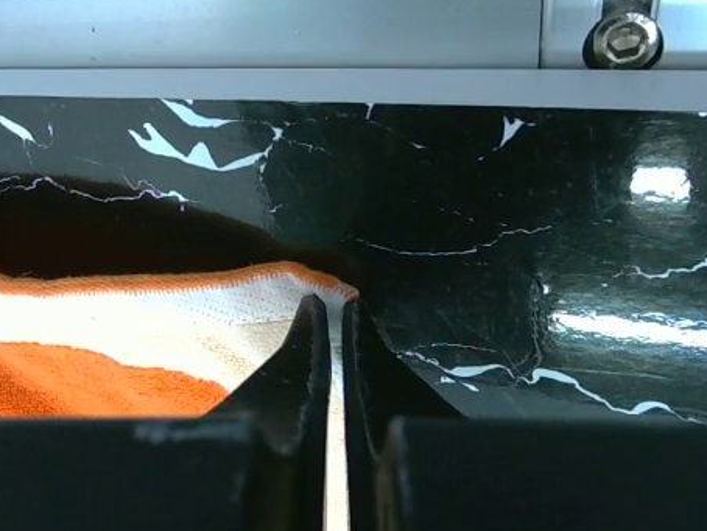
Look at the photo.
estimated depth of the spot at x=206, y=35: 13.4 cm
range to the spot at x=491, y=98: 11.0 cm
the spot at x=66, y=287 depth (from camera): 17.7 cm
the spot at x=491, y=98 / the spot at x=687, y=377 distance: 7.5 cm
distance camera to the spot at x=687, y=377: 13.2 cm
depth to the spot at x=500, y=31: 11.5 cm
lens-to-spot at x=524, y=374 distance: 14.8 cm
